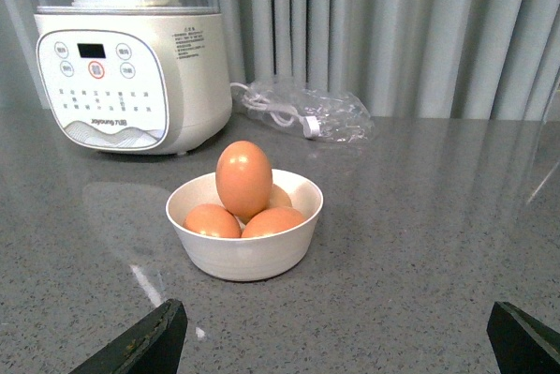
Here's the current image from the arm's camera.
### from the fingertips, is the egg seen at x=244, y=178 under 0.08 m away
No

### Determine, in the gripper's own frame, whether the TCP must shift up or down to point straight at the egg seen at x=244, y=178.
Down

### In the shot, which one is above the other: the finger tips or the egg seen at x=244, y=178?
The egg seen at x=244, y=178

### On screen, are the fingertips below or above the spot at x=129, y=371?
Above

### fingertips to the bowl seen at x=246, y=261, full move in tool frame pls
Left: 0.045 m; down: 0.077 m; forward: 0.131 m

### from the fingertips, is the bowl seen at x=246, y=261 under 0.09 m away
No

